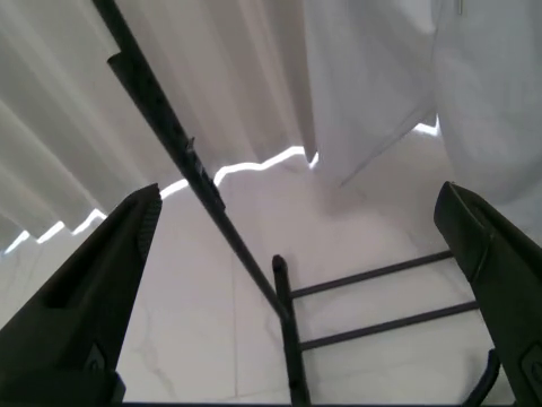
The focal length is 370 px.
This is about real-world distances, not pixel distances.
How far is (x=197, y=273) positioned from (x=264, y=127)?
0.53 meters

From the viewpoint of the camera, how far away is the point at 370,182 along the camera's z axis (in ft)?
3.78

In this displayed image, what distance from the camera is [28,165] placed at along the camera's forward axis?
1.21 meters

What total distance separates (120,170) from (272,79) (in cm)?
63.7

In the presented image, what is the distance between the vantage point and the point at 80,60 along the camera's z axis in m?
1.02

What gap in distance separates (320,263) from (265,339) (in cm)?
25.0

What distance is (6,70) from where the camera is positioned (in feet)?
3.30

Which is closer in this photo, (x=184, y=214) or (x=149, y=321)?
(x=149, y=321)

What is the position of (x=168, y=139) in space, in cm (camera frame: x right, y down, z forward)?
(-13.8, -8.6, 49.7)

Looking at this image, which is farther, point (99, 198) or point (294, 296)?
point (99, 198)

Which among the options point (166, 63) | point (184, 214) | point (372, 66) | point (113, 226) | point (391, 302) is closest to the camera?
point (113, 226)

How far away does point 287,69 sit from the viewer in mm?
1085

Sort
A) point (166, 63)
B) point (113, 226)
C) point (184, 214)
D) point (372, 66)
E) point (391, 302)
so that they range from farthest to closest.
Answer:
point (184, 214)
point (166, 63)
point (391, 302)
point (372, 66)
point (113, 226)

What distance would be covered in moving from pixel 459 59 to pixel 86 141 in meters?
1.15

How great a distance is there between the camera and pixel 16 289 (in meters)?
1.32

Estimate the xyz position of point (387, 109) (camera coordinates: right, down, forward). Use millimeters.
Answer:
(176, -142, 554)

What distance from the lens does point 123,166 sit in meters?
1.31

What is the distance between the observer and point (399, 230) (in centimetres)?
101.6

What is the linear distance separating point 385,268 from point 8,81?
116.1 centimetres

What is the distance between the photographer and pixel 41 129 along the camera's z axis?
1.13 meters

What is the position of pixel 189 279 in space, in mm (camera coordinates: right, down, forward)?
(-249, 233, 1118)

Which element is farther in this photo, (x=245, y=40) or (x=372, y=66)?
(x=245, y=40)

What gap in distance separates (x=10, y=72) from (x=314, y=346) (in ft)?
3.61
